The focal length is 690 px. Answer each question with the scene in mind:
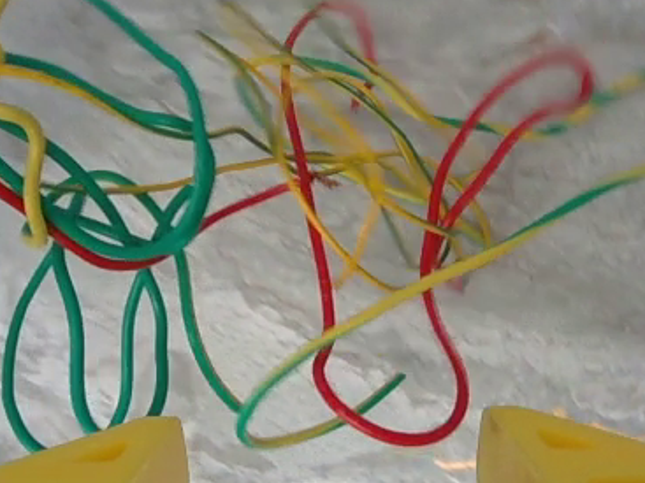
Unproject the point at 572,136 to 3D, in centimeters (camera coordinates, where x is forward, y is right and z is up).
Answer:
(20.6, 7.6, 3.2)

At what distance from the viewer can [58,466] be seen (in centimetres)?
7.8

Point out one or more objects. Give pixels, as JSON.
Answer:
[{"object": "cables", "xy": [289, 167]}]

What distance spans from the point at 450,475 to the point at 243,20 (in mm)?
182

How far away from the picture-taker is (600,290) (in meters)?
0.200

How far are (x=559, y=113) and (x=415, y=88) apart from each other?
4.9cm

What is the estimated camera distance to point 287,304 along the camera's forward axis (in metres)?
0.251

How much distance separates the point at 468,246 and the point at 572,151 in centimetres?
4.3

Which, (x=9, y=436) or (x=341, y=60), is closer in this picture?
(x=341, y=60)

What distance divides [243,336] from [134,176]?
0.284 ft

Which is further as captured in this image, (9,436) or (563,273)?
(9,436)

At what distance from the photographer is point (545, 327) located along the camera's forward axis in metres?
0.207

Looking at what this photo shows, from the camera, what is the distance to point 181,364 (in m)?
0.272

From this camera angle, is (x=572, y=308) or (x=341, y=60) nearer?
(x=572, y=308)

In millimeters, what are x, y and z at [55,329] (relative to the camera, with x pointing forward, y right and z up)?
(308, -118, -39)

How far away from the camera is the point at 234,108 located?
10.51 inches

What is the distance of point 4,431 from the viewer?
0.320m

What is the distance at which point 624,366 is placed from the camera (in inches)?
7.75
